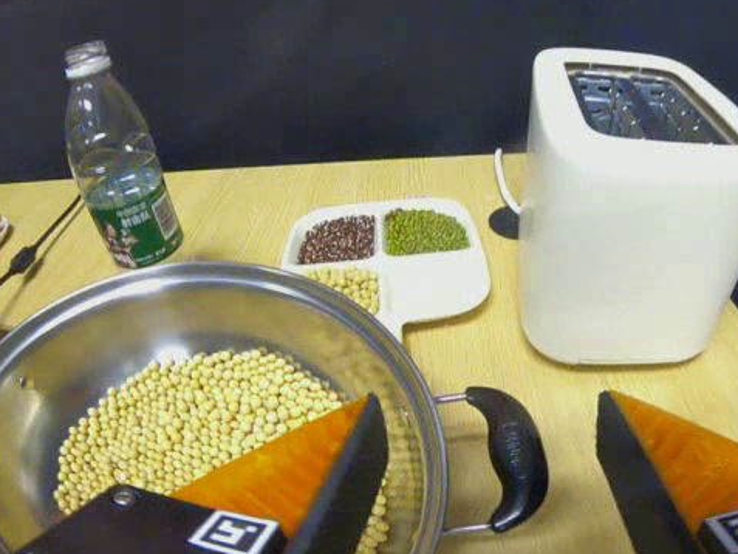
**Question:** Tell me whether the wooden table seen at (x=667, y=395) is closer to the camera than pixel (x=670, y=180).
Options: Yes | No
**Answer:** No

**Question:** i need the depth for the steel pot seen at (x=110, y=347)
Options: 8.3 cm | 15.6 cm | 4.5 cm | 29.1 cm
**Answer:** 29.1 cm

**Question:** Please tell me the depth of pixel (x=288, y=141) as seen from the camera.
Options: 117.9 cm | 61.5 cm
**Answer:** 61.5 cm

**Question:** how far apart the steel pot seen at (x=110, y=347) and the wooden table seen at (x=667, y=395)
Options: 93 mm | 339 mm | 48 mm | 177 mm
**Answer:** 339 mm

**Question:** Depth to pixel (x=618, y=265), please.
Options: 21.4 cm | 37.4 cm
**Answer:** 21.4 cm

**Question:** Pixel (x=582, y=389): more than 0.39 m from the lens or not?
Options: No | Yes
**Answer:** No

